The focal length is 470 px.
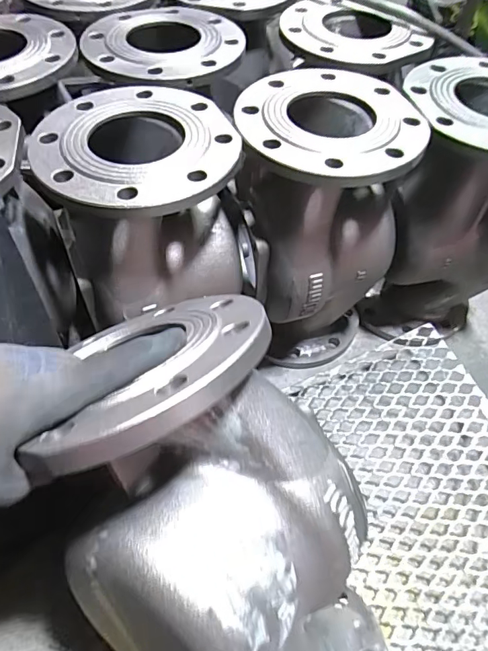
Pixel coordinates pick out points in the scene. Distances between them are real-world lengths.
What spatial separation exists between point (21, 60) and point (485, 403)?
739mm

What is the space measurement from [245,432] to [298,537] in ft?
0.286

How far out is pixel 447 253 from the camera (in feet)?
2.048

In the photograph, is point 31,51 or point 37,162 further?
point 31,51

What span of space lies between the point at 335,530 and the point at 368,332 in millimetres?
487

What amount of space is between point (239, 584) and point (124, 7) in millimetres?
764

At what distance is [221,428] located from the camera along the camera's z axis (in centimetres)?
33.3

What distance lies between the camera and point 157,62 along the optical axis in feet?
1.913

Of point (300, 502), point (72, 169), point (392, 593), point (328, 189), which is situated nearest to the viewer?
point (300, 502)

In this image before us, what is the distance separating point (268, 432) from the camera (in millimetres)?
344

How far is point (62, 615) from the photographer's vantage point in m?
0.550

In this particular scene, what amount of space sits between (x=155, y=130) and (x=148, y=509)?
39.3 cm

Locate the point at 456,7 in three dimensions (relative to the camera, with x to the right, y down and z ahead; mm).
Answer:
(524, -783, 1168)

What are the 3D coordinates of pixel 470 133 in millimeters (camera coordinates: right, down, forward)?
(244, -207, 512)

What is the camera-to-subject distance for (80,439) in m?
0.250

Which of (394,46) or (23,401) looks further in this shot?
(394,46)

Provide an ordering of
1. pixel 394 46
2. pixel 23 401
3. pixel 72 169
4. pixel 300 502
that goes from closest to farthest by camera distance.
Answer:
pixel 23 401
pixel 300 502
pixel 72 169
pixel 394 46

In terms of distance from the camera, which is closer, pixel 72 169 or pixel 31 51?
pixel 72 169

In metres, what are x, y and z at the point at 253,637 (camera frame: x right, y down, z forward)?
(0.006, 0.198, 0.301)

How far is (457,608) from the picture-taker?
0.551m

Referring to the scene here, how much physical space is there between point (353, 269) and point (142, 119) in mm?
319

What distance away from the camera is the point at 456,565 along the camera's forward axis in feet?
1.871

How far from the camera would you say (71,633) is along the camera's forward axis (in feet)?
1.776
